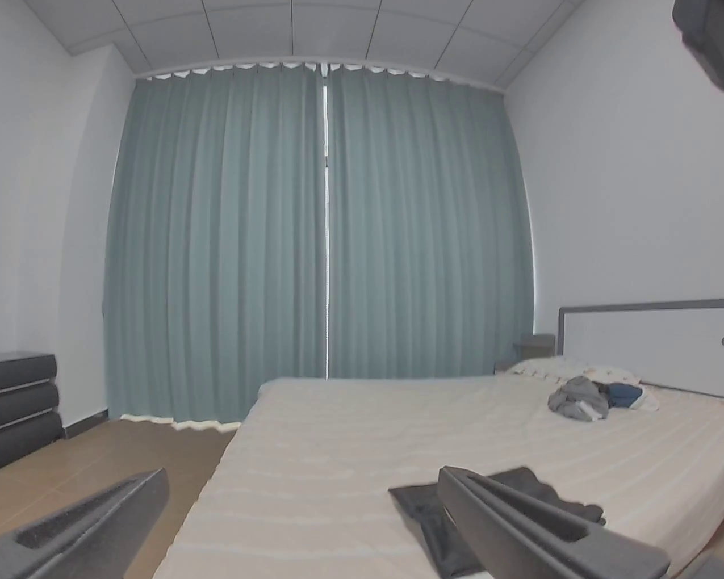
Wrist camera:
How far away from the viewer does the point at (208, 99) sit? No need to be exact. 2.0 meters.
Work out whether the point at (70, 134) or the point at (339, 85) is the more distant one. The point at (339, 85).
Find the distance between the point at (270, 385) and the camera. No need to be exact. 1.5 meters.
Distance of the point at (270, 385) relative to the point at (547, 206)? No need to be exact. 2.4 meters.
